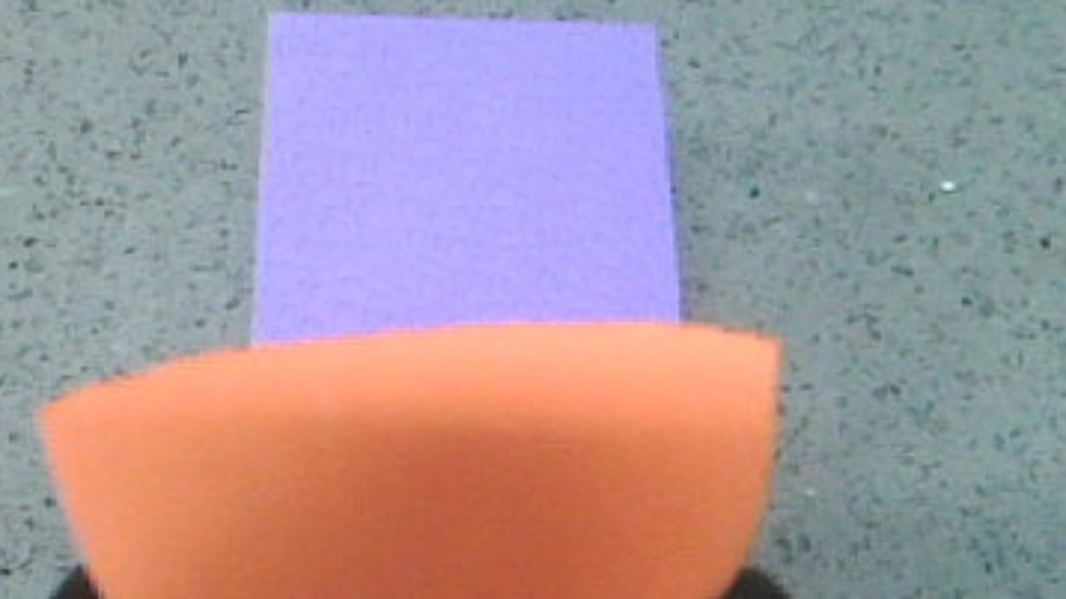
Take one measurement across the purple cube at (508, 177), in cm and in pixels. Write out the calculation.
Physical size ≈ 6.0 cm
Opposite edges: (260, 177), (671, 177)
Size in the image = 671 - 260 = 411 px
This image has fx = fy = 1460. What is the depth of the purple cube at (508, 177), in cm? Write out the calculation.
Depth = focal length × physical size / size in the image = 1460 × 6.0 / 411 = 21.3 cm
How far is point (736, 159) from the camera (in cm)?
28.8
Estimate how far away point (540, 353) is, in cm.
10.8
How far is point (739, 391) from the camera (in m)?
0.11
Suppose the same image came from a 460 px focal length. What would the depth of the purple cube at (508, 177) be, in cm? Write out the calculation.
Depth = focal length × physical size / size in the image = 460 × 6.0 / 411 = 6.7 cm
